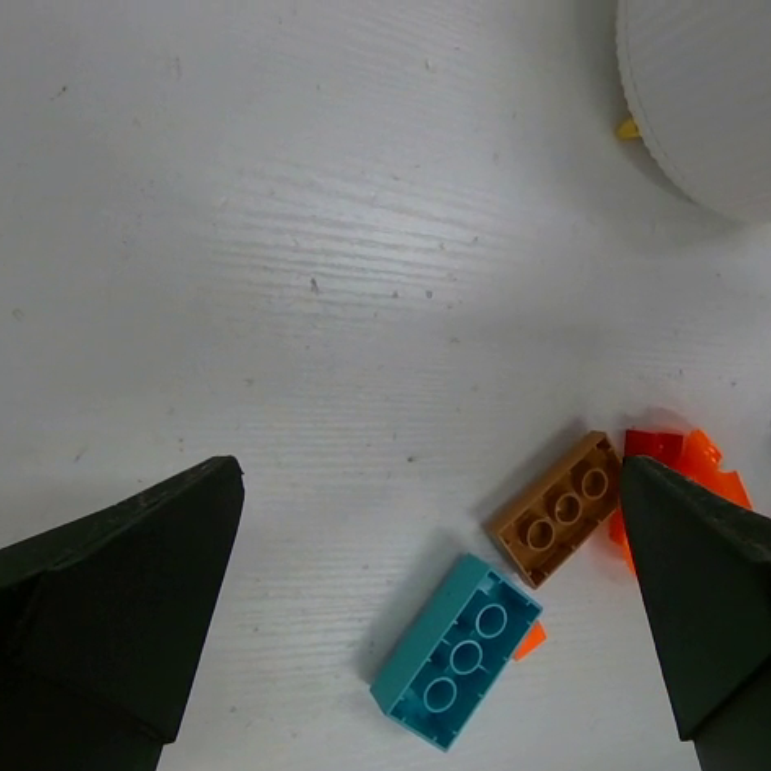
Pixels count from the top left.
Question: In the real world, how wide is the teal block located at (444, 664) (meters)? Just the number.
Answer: 0.04

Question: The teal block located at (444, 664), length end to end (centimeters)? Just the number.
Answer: 6

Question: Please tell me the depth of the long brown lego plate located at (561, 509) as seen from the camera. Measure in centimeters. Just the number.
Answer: 27

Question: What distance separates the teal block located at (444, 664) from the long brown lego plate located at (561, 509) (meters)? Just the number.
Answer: 0.08

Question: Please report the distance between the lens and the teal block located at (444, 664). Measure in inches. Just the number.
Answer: 9

